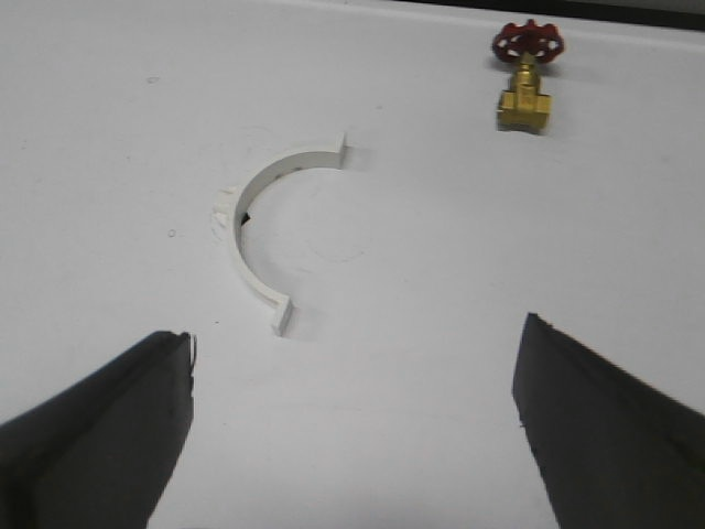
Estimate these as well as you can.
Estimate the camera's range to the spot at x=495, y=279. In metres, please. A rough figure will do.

Estimated at 0.36 m.

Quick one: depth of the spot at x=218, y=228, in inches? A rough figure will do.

Somewhere near 15 in.

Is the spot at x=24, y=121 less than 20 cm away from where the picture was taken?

no

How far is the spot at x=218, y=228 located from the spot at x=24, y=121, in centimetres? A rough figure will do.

I'd say 18 cm.

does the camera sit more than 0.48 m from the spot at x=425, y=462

no

